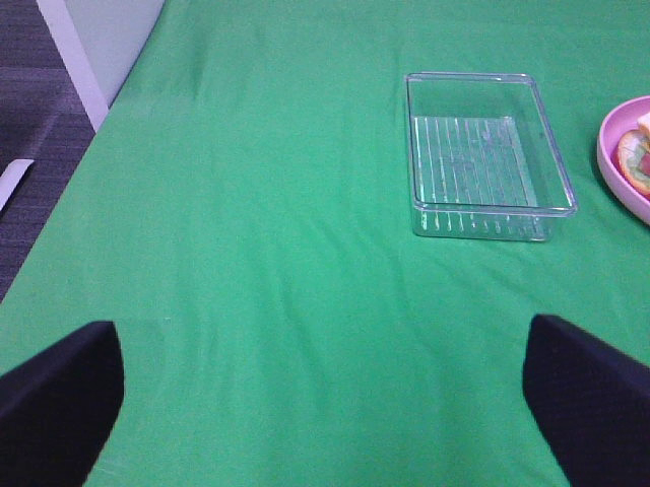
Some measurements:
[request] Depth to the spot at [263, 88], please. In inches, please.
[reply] 23.6 inches or so.
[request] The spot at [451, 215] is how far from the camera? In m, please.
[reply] Approximately 0.443 metres.
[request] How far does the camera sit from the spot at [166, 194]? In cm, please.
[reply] Depth: 48.9 centimetres.
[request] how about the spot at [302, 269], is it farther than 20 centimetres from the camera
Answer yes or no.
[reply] Yes
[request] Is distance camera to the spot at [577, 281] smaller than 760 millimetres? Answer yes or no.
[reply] Yes
